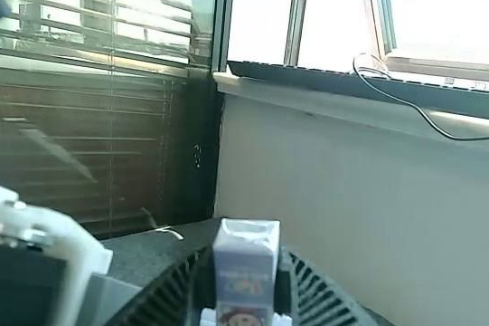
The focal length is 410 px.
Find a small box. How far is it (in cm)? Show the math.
Pixel: (246, 245)
Edge pixels: (216, 305), (273, 308)
Apparent size = √((273 − 216)² + (308 − 305)²) = 57 px
Physical size ≈ 1.7 cm
Distance from the camera = focal length × physical size / apparent size = 410 × 1.7 / 57 = 12.2 cm
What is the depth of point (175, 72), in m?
0.661
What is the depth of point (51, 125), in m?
0.579
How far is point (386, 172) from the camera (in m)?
0.491
